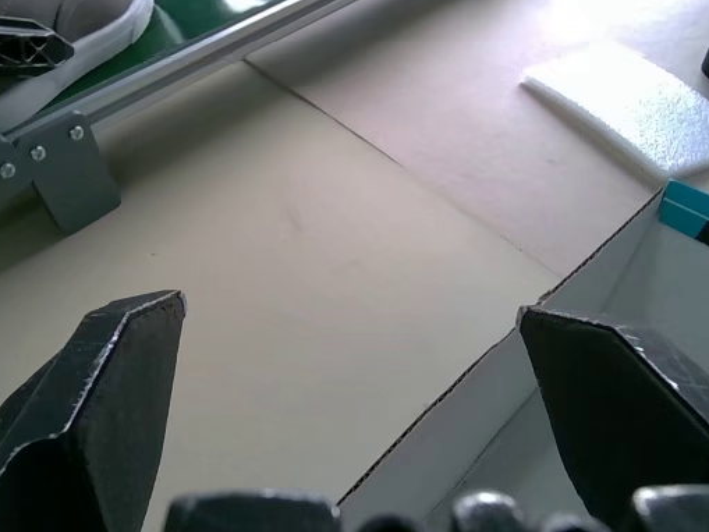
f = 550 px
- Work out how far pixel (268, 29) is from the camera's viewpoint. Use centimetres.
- 34.6 cm
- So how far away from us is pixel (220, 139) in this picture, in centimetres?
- 38.6 cm
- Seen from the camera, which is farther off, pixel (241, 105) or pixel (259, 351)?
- Pixel (241, 105)
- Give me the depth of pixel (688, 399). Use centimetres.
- 6.6 cm
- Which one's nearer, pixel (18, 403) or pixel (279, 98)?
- Pixel (18, 403)
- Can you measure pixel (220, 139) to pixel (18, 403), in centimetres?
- 34.6 cm
